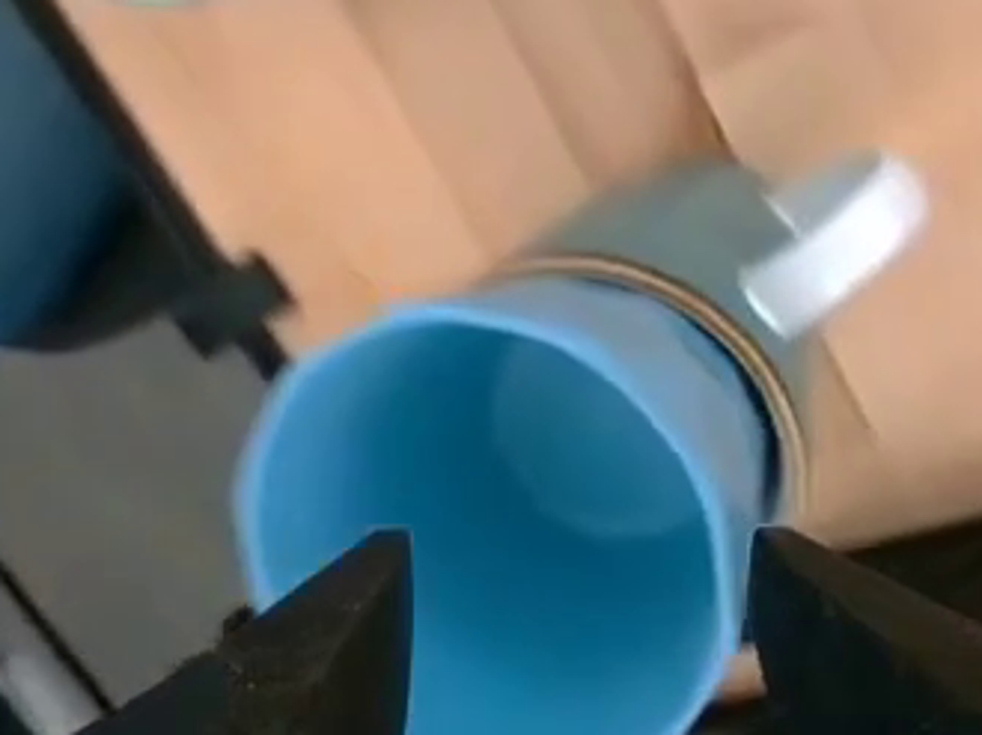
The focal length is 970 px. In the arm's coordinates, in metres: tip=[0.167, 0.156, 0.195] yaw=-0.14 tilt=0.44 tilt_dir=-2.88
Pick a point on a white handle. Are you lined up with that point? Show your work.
White handle: pixel (840, 227)
Where the gripper would land: (768, 248)
Error right in the picture ≈ 0.013 m
Error up in the picture ≈ 0.007 m
Picture right, in the arm's axes = (cos(yaw), sin(yaw)) = (cos(-0.14), sin(-0.14)) = (0.990, -0.140)
Picture up, in the arm's axes = (-sin(yaw), cos(yaw)) = (0.140, 0.990)
Move = error right × picture right + error up × picture up = 0.013 × (0.990, -0.140) + 0.007 × (0.140, 0.990) = (0.014, 0.005) m
Goal = tip + move = (0.167, 0.156) + (0.014, 0.005) = (0.181, 0.161) m
Length of the move = √(0.014² + 0.005²) = 0.015 m
Lined up (within 0.02 m)? 0.015 < 0.02, so yes
